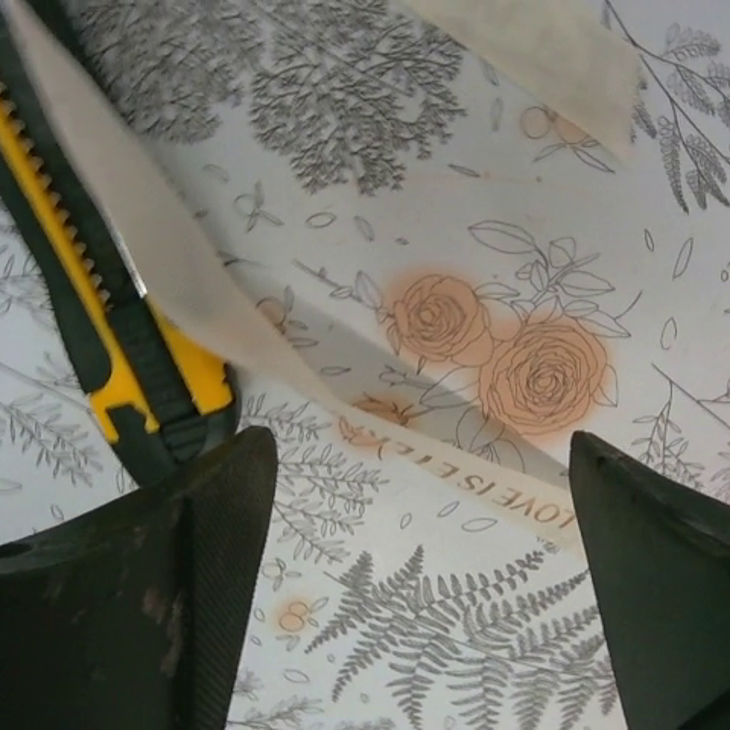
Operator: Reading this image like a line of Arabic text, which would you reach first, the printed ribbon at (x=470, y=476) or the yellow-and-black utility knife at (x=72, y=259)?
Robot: The printed ribbon
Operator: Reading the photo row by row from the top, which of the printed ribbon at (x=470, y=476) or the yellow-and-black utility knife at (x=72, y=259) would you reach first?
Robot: The yellow-and-black utility knife
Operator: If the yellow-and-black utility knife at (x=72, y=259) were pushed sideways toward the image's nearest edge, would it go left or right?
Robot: Left
